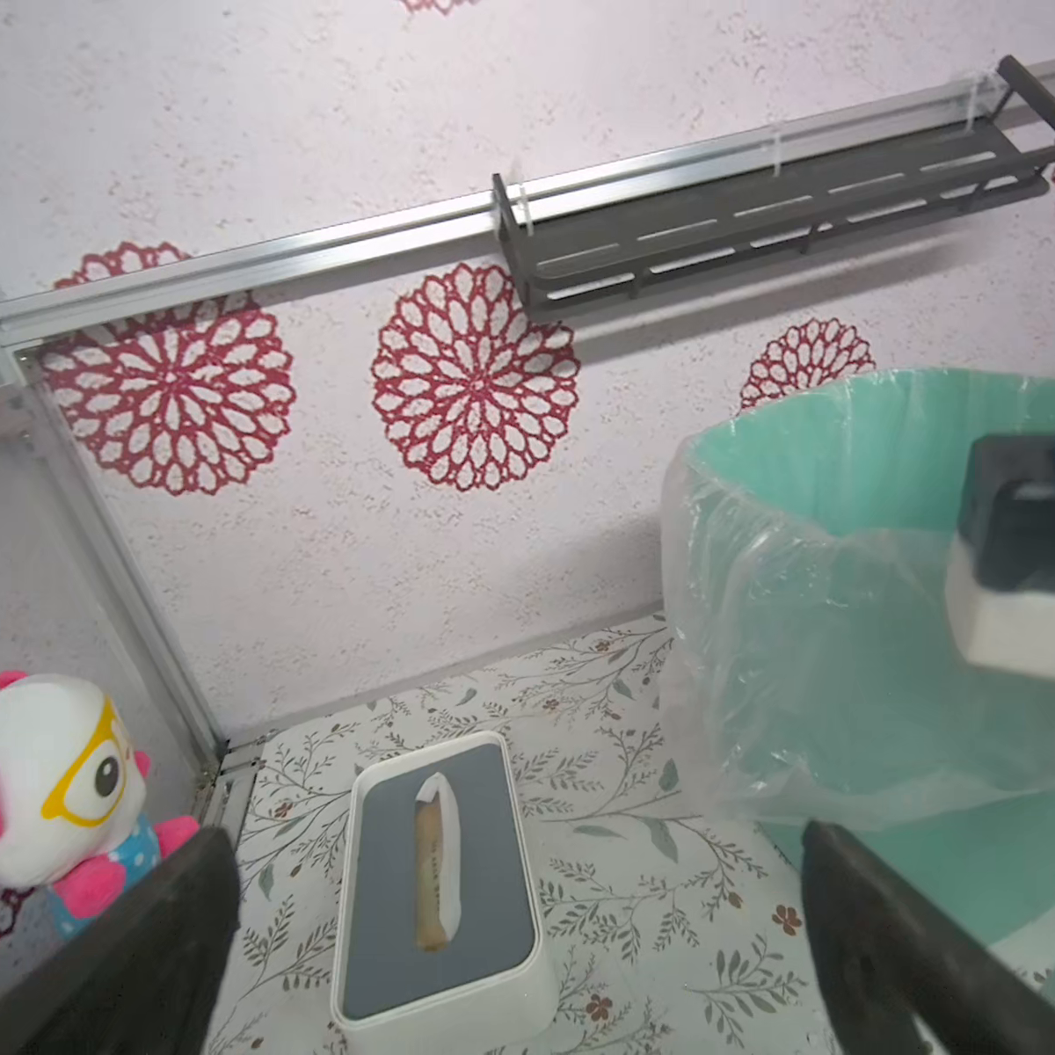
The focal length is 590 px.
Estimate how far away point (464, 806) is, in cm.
41.9
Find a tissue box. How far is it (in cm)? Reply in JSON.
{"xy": [388, 895], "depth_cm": 37.4}
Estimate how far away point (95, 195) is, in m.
0.461
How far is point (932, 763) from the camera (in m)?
0.238
